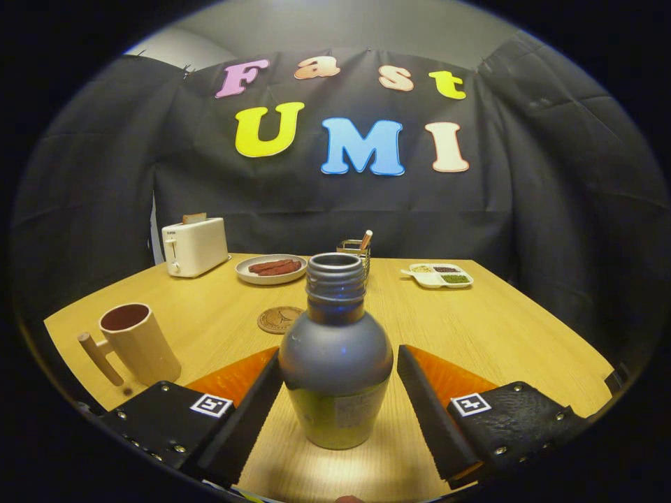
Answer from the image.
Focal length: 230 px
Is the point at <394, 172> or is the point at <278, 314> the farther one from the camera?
point at <394, 172>

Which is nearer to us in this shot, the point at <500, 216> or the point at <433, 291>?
point at <433, 291>

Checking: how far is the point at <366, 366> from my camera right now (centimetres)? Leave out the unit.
9.6

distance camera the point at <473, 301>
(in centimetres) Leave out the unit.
40.5

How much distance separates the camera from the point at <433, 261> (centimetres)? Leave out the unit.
67.2

